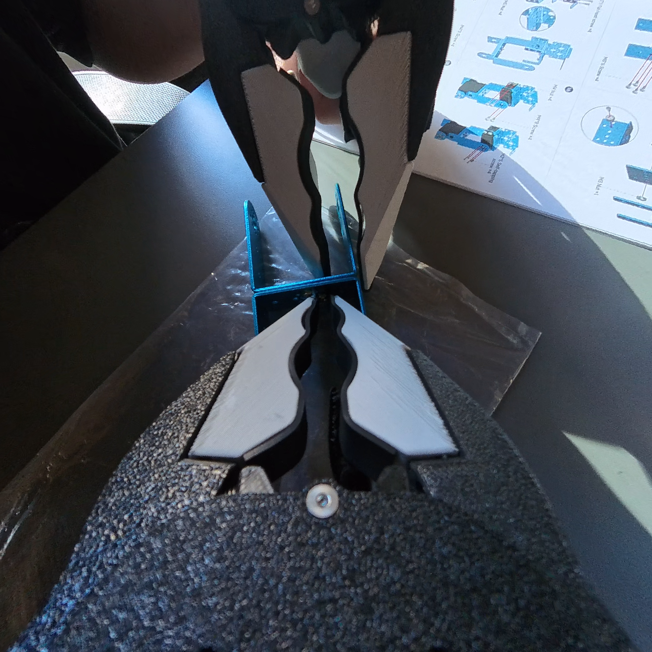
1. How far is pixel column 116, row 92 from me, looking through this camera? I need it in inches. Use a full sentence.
Looking through the camera, pixel column 116, row 92 is about 15.4in away.
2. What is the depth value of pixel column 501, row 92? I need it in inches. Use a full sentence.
From the lens, pixel column 501, row 92 is about 7.6in away.
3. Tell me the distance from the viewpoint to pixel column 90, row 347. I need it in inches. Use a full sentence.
From the lens, pixel column 90, row 347 is about 6.6in away.
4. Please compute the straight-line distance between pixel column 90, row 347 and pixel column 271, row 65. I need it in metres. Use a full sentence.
A string stretched from pixel column 90, row 347 to pixel column 271, row 65 would measure 0.179m.
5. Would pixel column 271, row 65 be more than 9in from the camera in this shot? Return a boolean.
False
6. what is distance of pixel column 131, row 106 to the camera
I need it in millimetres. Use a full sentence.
Looking through the camera, pixel column 131, row 106 is about 383mm away.
